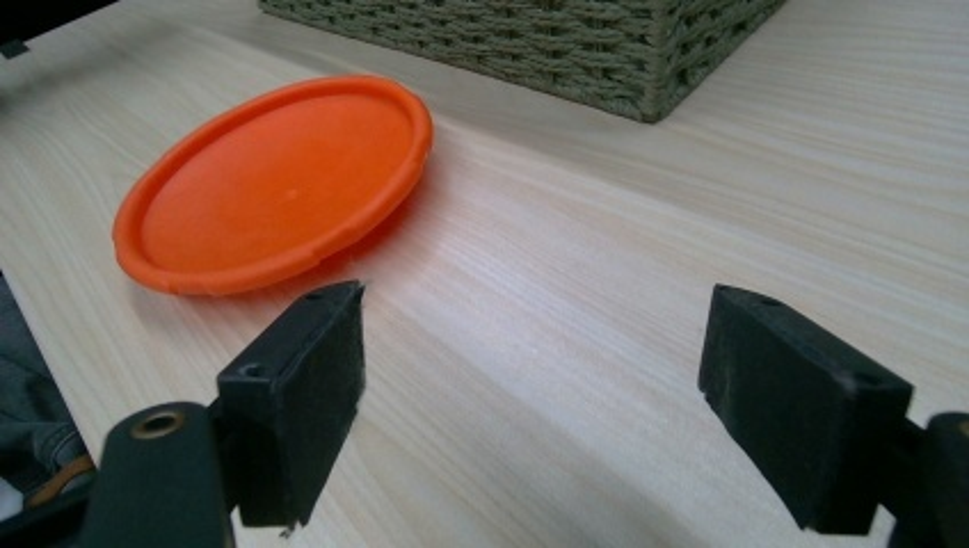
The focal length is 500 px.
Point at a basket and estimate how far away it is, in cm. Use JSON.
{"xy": [620, 55], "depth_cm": 21.7}
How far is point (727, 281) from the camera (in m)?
0.168
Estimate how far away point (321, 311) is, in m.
0.085
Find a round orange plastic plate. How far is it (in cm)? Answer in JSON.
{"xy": [273, 188], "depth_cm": 24.5}
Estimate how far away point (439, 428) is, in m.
0.154
